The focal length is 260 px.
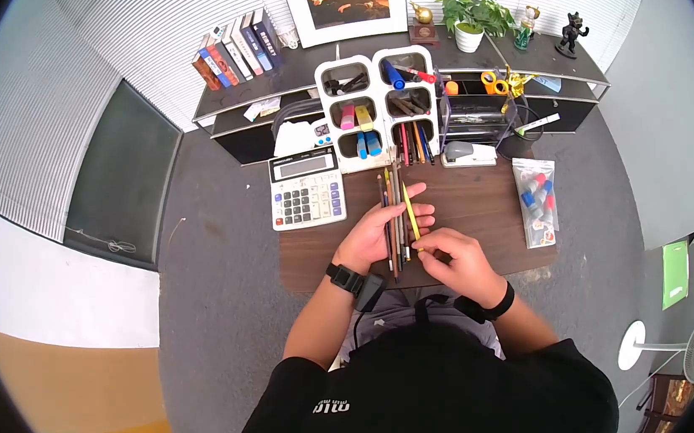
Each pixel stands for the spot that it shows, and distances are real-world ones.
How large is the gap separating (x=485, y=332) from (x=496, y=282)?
11.15 inches

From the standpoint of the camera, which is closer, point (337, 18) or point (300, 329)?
point (300, 329)

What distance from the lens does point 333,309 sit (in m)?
0.41

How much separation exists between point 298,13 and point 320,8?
102mm

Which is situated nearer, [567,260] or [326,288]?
[326,288]

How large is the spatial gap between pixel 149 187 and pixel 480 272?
2.02 m

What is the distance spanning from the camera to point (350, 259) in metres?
0.45

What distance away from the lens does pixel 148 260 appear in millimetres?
1409

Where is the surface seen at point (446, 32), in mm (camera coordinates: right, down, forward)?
(448, -820, 884)

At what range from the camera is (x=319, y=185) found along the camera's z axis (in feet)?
1.74

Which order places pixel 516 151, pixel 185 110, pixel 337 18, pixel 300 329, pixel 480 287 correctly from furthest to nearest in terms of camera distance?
pixel 185 110 > pixel 337 18 > pixel 516 151 > pixel 300 329 > pixel 480 287

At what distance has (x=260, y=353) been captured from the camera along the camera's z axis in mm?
1146

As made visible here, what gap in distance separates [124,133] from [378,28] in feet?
6.07

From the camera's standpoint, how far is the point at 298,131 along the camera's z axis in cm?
59.1

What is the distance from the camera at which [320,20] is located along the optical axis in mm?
907

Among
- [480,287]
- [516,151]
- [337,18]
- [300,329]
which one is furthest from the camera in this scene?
[337,18]

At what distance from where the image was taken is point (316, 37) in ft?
3.19

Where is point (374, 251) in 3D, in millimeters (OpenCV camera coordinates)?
(48, 61, 447)

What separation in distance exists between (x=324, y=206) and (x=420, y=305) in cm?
32.7

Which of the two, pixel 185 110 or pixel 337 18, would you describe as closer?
pixel 337 18

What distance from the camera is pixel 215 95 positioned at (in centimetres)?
109.7

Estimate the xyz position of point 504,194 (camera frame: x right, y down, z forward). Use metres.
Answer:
(0.333, -0.041, 0.473)

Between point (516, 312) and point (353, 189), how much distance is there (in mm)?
397
